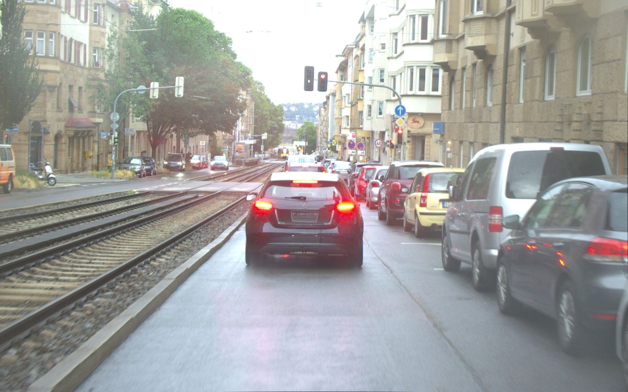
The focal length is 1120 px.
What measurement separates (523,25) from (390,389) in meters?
30.4

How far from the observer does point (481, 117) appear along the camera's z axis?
148ft

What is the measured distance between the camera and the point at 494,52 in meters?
42.3

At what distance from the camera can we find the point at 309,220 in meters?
15.9

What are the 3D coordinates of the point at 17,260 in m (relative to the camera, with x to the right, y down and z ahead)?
(-4.42, 1.02, 16.79)

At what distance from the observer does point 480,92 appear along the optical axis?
150 ft

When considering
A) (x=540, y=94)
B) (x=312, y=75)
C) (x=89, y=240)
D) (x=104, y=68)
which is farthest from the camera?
(x=104, y=68)

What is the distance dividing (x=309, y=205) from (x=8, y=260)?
14.9 feet

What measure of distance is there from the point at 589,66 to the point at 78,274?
55.3ft

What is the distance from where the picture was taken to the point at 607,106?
1011 inches

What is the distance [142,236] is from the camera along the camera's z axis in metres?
22.8

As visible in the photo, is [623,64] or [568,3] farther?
[568,3]

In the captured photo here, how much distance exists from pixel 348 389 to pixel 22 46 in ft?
140

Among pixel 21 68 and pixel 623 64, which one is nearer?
pixel 623 64

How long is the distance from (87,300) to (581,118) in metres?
18.5

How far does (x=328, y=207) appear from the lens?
15992 mm

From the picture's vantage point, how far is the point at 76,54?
7507 cm

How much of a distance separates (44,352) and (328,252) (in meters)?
7.26

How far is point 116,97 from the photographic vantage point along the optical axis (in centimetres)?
7478

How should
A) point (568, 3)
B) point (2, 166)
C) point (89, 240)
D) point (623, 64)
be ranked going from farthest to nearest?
point (2, 166) > point (568, 3) > point (623, 64) > point (89, 240)

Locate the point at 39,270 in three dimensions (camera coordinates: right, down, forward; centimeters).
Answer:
(-383, 110, 1575)

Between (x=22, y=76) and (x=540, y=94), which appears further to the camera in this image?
(x=22, y=76)

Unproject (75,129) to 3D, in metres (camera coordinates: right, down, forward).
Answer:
(-16.04, -4.23, 75.96)
